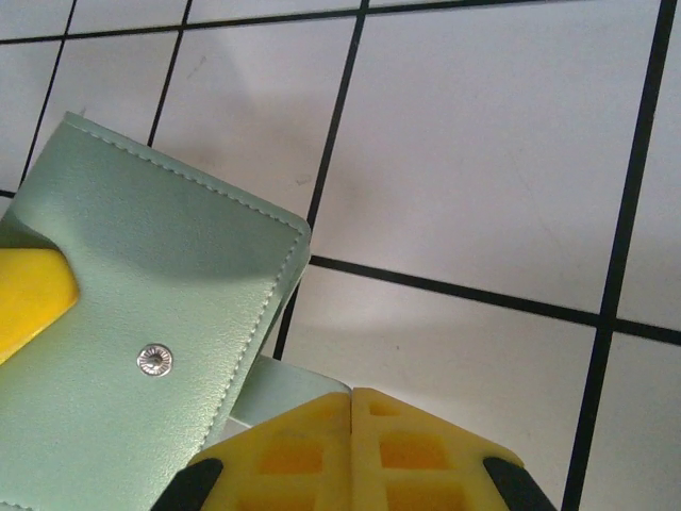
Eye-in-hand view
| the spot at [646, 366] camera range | 0.11 m |
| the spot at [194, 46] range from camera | 0.20 m |
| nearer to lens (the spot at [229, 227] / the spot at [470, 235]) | the spot at [229, 227] |
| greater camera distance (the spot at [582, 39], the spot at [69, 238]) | the spot at [582, 39] |
